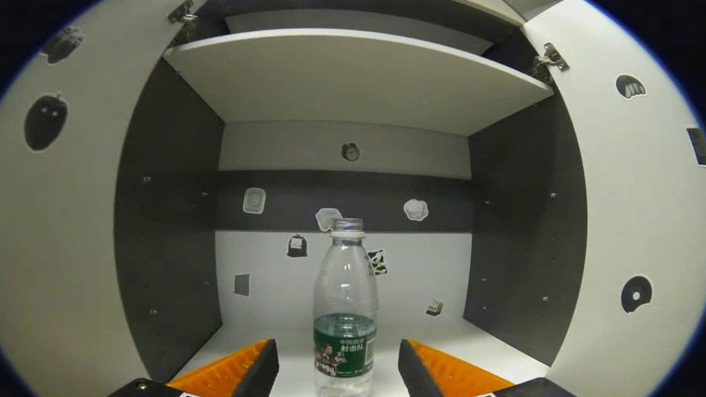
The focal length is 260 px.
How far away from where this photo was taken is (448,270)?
44.8 centimetres

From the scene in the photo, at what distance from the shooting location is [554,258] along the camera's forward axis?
0.824ft

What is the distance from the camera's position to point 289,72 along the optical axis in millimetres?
286

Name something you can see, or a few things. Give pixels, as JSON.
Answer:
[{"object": "clear plastic bottle", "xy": [346, 316]}]

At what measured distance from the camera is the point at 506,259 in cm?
35.3

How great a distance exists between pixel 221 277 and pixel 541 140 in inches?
22.61

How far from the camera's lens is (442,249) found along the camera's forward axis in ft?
1.477

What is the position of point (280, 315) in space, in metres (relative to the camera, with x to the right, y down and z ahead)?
(-0.128, 0.230, 0.388)

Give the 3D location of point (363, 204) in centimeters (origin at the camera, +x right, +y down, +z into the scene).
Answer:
(1.9, 1.2, 43.8)

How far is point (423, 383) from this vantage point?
0.084 meters

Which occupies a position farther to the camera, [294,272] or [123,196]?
[294,272]

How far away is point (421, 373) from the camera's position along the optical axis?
0.093 metres

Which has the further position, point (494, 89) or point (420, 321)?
point (420, 321)

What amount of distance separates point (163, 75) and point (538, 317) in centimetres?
58.9

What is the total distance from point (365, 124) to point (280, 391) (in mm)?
497

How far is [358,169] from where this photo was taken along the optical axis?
447 mm

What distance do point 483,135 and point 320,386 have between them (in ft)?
1.724

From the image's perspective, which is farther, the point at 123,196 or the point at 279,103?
the point at 279,103
